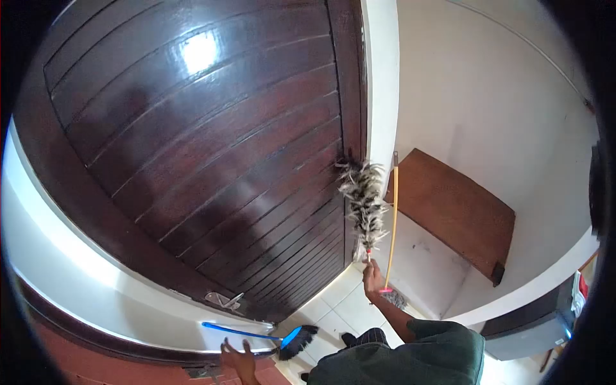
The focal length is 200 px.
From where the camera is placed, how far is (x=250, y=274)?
71.0cm

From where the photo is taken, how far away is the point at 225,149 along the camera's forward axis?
394 mm

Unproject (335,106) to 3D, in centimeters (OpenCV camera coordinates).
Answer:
(8.9, -24.9, 54.0)

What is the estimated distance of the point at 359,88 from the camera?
551 millimetres

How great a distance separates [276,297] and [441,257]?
1409 mm

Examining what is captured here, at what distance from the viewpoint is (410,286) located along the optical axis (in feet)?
4.335

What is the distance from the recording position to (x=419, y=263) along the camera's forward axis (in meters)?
1.389

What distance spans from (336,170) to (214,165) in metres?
0.434

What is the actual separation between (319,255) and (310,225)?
322mm

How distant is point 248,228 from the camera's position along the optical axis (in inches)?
22.71

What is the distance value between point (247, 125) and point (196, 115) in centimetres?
11.9

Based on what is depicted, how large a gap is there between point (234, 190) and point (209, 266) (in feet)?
0.924

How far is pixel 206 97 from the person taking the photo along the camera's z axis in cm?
30.7

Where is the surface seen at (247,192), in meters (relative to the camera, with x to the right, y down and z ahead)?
(-0.152, 0.003, 0.508)

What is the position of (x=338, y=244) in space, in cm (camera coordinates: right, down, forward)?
(19.4, 31.1, 111.6)

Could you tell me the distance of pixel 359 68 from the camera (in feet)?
1.644

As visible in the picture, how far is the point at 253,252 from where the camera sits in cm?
65.2

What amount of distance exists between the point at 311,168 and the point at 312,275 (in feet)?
2.609
